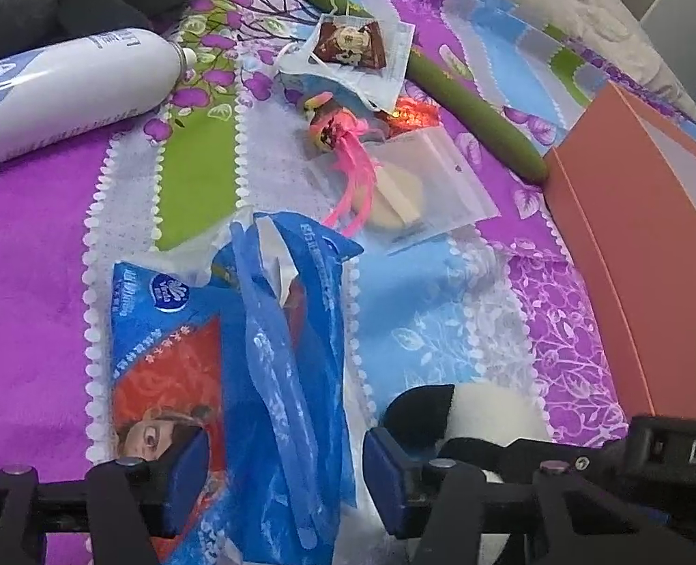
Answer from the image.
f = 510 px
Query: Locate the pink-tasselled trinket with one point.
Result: (343, 145)
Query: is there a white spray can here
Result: yes
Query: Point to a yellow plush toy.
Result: The camera can't see the yellow plush toy from here.
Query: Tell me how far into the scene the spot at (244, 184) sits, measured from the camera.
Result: about 0.296 metres
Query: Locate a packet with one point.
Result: (350, 50)
